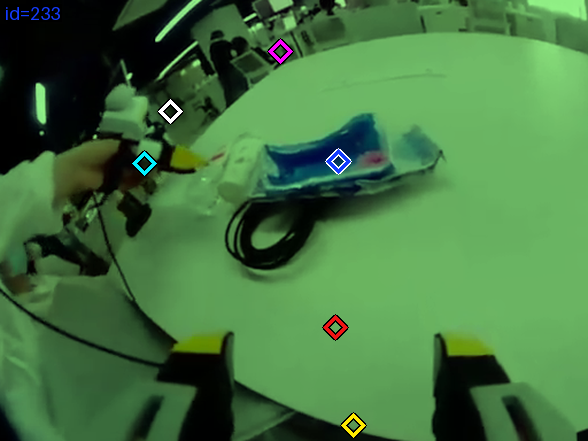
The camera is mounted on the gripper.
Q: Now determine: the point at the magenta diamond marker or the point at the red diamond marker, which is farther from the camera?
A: the point at the magenta diamond marker
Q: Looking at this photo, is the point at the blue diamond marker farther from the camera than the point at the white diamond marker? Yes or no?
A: no
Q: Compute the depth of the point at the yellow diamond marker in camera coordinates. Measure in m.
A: 0.119 meters
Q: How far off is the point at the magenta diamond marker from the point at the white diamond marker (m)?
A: 2.904 meters
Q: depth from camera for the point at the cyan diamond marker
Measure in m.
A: 0.279 meters
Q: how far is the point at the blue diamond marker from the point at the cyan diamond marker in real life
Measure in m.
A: 0.257 meters
